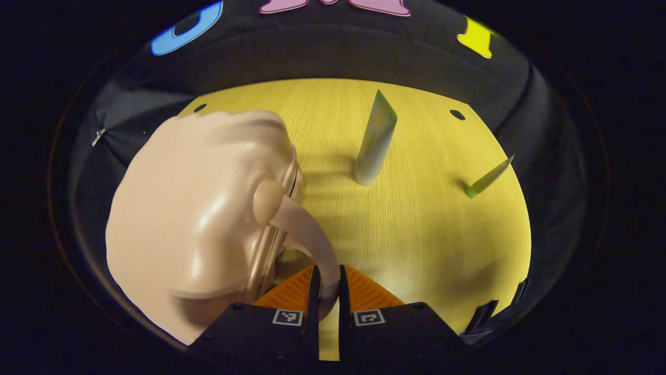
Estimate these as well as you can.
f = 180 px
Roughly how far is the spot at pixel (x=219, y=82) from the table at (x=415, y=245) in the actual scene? 77.7 cm.
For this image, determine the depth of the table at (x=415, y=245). 21.1 cm.
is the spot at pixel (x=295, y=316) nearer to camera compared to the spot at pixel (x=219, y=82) Yes.
